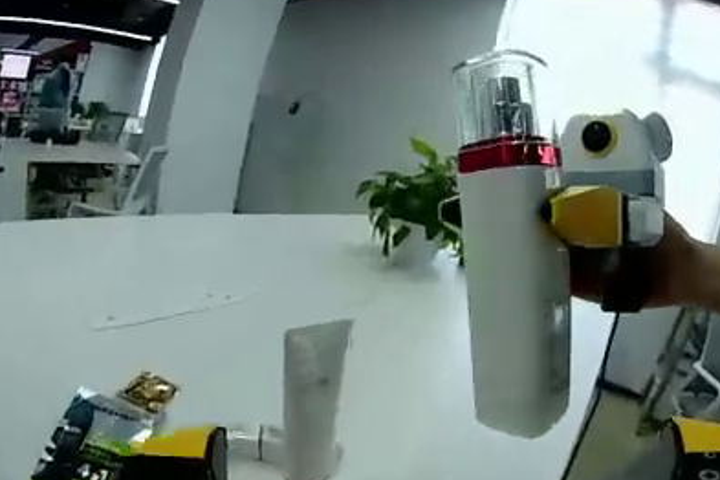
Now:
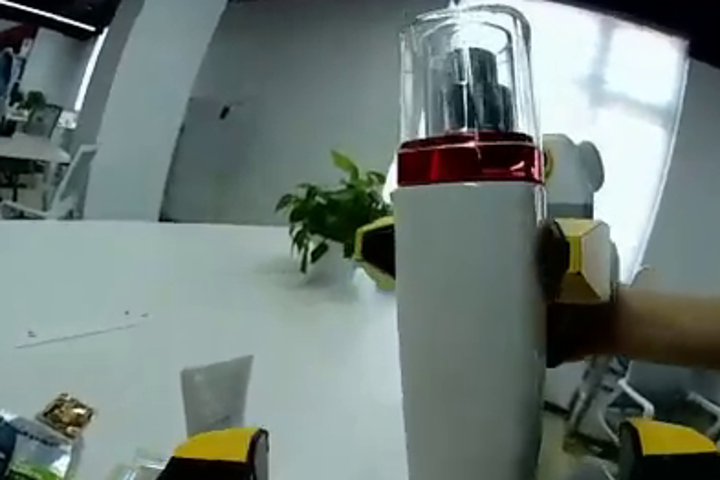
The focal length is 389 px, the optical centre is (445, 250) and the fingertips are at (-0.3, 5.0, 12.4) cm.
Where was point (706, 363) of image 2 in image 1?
out of view
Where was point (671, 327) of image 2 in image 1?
out of view
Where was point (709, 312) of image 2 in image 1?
out of view
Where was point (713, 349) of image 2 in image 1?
out of view
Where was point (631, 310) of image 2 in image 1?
[702, 263]
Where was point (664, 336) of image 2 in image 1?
out of view
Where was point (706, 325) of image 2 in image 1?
out of view
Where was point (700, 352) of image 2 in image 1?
out of view
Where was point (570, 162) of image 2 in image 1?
[635, 134]
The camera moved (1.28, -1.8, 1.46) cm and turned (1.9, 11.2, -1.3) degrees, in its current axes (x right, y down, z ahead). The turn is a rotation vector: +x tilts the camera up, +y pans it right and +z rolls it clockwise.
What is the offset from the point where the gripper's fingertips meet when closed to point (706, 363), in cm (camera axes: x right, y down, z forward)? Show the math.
Match in image 1: out of view, so can't triangulate
Estimated depth ≈ 24.1 cm
Right of the camera ≈ 20.1 cm
Down from the camera ≈ 8.7 cm
Offset = (right, down, depth) - fingertips = (20.1, 8.7, 24.1) - (-0.3, 5.0, 12.4) = (20.4, 3.7, 11.7) cm
Between the fingers? no
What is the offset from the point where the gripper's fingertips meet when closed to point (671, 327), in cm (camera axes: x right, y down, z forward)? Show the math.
Match in image 1: out of view, so can't triangulate
Estimated depth ≈ 24.3 cm
Right of the camera ≈ 16.4 cm
Down from the camera ≈ 5.5 cm
Offset = (right, down, depth) - fingertips = (16.4, 5.5, 24.3) - (-0.3, 5.0, 12.4) = (16.7, 0.5, 11.9) cm
Between the fingers? no
